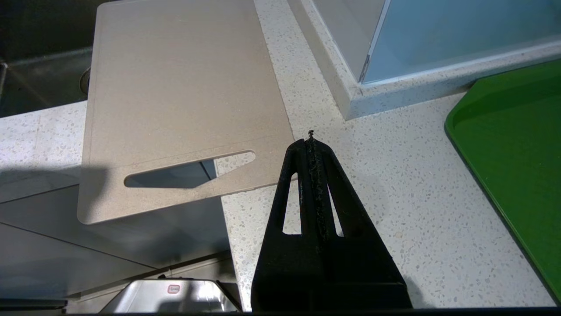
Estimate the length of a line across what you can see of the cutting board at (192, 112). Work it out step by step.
Real size ~ 24.5 cm
Edge pixels: (86, 112), (285, 112)
Apparent size = 285 - 86 = 199 px
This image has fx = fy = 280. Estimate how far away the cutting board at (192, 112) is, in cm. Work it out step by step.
Distance = focal length * real size / apparent size = 280 * 24.5 / 199 = 34.5 cm
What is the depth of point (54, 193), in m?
0.353
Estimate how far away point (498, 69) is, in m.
0.342
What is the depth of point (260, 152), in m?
0.326
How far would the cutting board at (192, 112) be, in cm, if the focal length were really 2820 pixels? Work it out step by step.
Distance = focal length * real size / apparent size = 2820 * 24.5 / 199 = 347.2 cm
